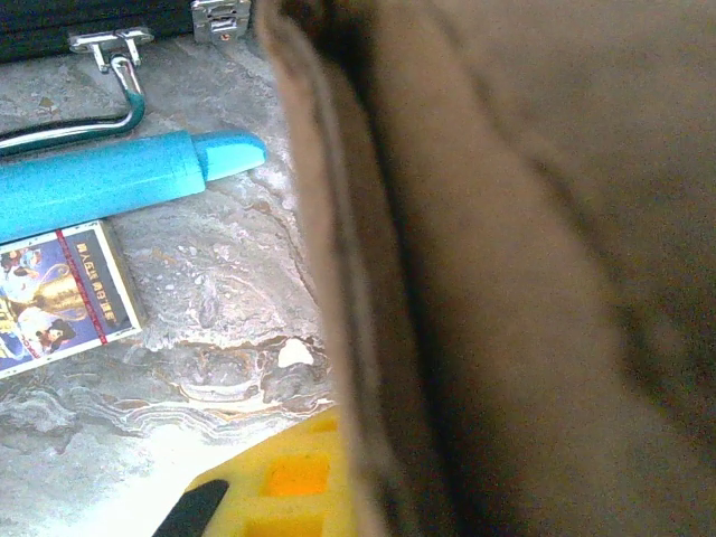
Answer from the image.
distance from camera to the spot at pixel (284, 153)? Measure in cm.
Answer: 25.8
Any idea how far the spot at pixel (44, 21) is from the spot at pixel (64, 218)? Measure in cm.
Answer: 8.2
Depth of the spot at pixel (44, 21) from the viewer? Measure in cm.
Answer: 17.6
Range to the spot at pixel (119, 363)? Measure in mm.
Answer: 240
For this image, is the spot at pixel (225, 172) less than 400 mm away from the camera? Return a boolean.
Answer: True
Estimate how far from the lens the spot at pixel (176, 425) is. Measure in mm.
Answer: 253
